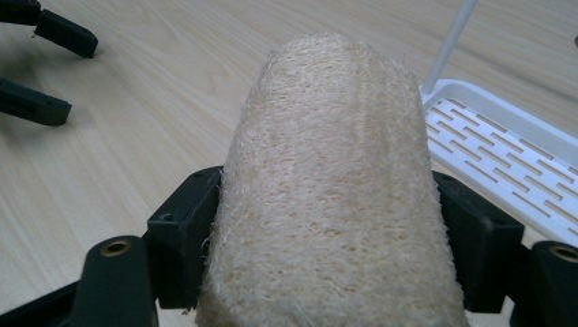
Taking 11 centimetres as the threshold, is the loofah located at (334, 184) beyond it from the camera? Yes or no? no
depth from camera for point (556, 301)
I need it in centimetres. 4.9 centimetres
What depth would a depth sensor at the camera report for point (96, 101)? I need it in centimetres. 23.8 centimetres
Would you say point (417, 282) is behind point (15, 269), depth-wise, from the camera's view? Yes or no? no
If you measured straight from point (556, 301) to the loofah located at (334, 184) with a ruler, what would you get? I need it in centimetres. 4.2 centimetres
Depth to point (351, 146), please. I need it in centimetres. 7.1 centimetres
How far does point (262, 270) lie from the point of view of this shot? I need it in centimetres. 5.9 centimetres
